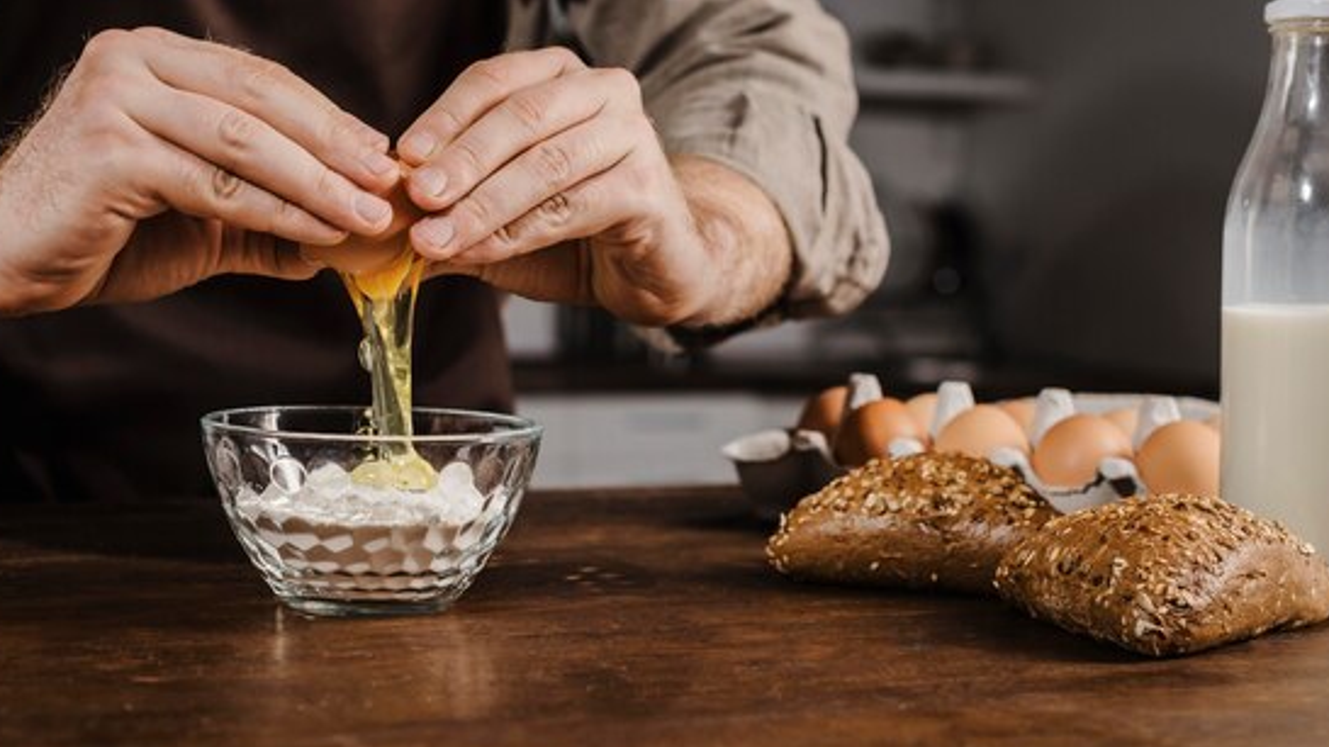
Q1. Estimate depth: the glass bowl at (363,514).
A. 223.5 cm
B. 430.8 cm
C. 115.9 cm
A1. C

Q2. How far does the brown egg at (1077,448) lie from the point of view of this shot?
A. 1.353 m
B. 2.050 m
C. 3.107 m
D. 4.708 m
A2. A

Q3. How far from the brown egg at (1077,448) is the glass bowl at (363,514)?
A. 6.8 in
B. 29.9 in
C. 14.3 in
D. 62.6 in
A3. C

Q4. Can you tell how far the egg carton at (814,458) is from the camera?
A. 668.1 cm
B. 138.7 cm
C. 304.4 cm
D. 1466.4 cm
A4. B

